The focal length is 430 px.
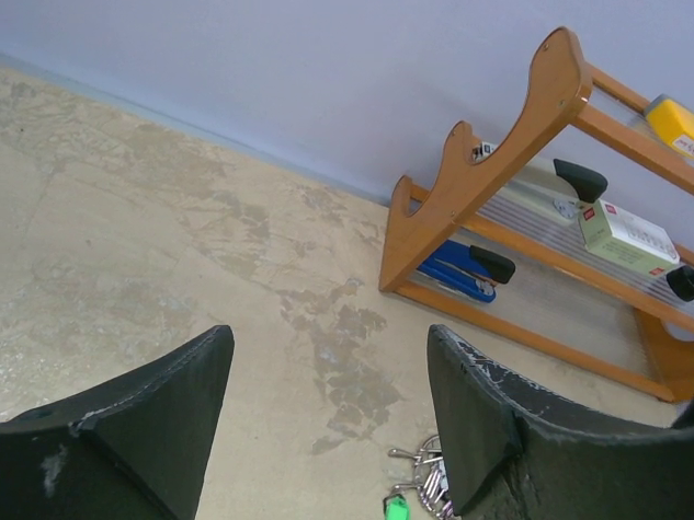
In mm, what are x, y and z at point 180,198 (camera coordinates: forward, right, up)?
(475, -185, 68)

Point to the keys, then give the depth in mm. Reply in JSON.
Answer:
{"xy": [427, 486], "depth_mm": 415}

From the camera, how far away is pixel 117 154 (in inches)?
18.54

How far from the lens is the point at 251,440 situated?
0.374 metres

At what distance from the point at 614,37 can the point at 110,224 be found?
0.550m

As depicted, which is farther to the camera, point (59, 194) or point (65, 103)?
point (65, 103)

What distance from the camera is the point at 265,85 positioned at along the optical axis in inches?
20.14

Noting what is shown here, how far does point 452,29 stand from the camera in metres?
0.445

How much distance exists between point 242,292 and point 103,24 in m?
0.331

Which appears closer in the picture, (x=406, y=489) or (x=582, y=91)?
(x=582, y=91)

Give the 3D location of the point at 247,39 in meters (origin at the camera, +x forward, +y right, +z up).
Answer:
(0.468, -0.109, 0.242)

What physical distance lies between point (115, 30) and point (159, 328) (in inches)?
13.20

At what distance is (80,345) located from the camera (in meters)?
0.358

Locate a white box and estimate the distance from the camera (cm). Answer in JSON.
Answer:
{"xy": [627, 234], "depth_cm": 45.7}

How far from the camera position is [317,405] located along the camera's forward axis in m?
0.415

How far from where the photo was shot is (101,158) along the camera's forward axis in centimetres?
46.1

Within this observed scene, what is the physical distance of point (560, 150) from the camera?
1.745 ft

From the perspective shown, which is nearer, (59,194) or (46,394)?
(46,394)

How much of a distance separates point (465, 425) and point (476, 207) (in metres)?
0.306
